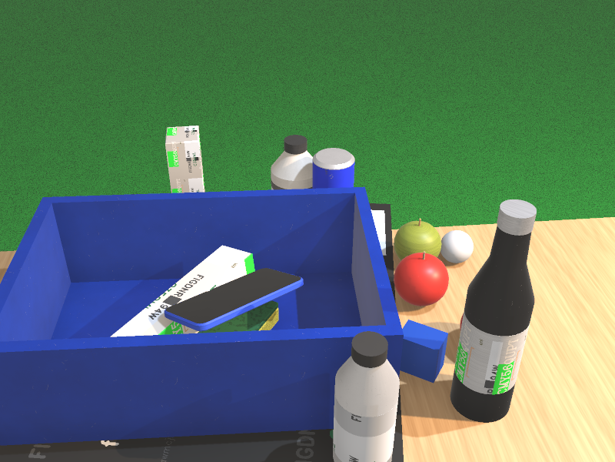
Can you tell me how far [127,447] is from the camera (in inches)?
25.85

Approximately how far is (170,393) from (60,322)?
0.24 m

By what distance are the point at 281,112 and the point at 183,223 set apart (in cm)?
203.8

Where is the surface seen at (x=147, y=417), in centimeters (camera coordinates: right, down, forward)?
(-15.1, 17.6, 65.0)

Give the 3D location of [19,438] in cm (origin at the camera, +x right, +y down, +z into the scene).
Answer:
(-27.4, 19.7, 65.5)

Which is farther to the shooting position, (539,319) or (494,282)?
(539,319)

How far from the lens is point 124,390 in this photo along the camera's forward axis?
0.63m

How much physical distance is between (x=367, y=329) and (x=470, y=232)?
393 millimetres

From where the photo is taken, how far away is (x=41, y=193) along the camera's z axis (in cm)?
226.9

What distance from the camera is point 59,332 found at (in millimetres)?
786

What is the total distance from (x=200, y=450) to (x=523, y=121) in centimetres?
237.9

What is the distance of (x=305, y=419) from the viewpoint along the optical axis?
26.19 inches

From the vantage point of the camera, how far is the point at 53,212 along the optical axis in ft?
2.63

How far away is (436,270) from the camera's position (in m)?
0.80

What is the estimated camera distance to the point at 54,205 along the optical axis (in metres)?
0.80

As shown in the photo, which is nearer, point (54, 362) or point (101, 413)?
point (54, 362)

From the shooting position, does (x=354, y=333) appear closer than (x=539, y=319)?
Yes
